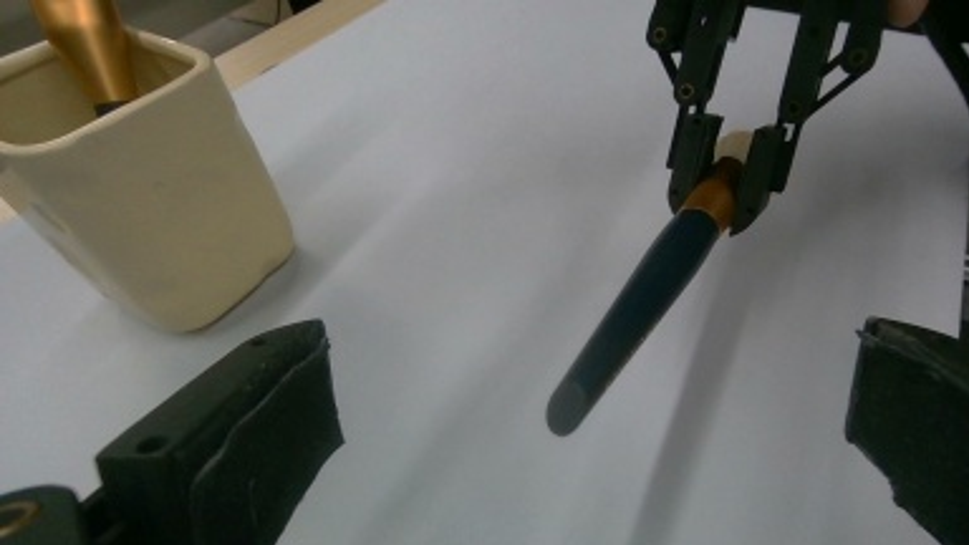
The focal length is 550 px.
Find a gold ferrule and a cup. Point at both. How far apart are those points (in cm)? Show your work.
Gold ferrule: pixel (84, 41), depth ~ 22.2 cm
Cup: pixel (140, 185), depth ~ 20.8 cm
Gap in the image plane ~ 7.0 cm
Depth gap = 22.2 - 20.8 = 1.4 cm
Total distance = sqrt(gap in the image plane**2 + depth gap**2) = sqrt(7.0**2 + 1.4**2) = 7.1 cm
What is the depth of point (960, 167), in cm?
33.8
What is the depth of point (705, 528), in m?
0.204
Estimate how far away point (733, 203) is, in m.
0.197
